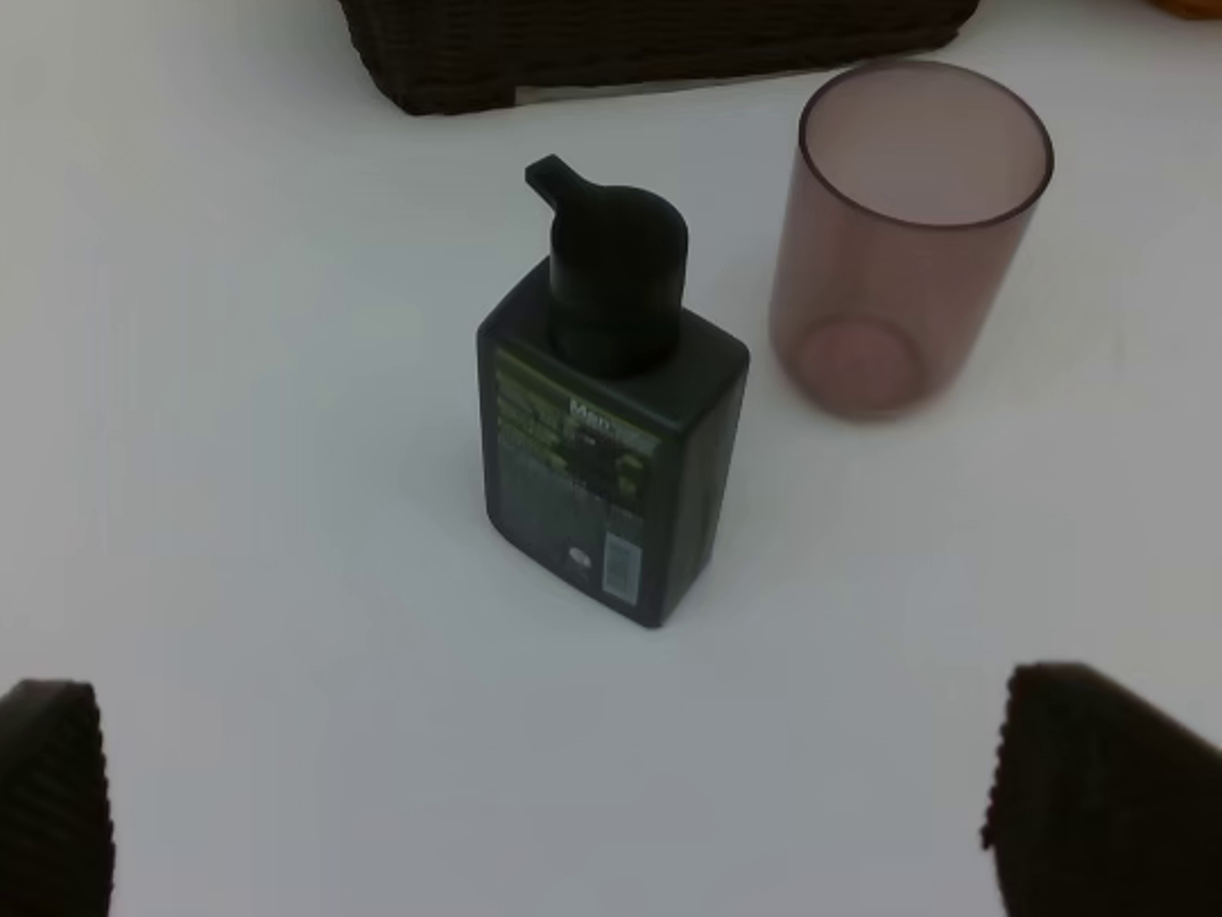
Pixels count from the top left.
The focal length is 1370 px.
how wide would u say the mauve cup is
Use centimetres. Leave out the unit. 6.4
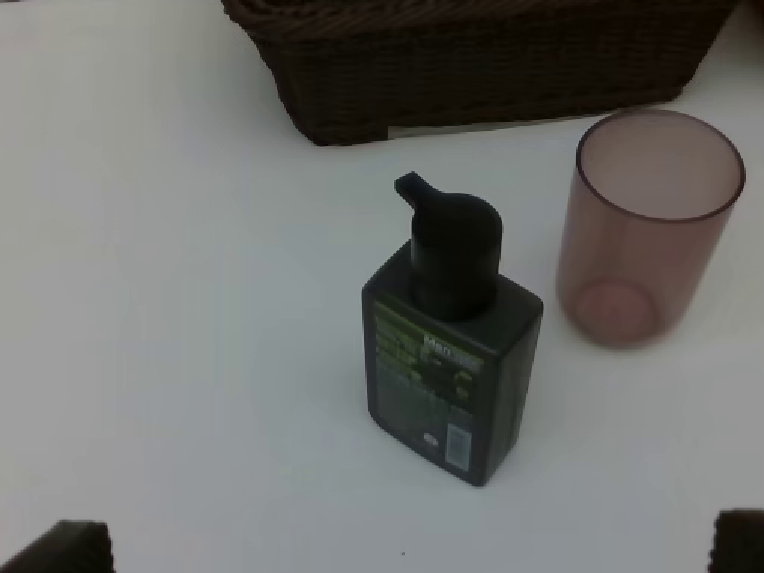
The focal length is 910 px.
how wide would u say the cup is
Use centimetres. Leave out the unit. 6.5
